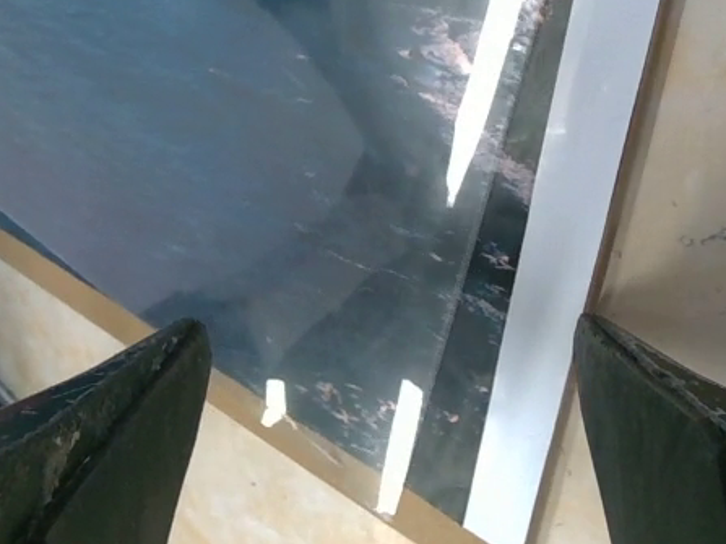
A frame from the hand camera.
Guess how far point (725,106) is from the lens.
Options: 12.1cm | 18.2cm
12.1cm
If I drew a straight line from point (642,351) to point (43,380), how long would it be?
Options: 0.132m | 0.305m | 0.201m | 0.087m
0.305m
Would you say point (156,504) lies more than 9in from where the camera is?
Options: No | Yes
No
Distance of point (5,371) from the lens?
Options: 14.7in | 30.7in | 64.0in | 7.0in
14.7in
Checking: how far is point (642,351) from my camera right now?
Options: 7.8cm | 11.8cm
11.8cm
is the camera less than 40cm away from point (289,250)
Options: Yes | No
Yes
